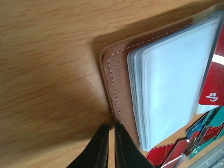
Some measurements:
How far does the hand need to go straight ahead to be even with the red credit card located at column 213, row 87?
Roughly 2.9 cm
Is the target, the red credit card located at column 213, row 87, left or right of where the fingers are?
Right
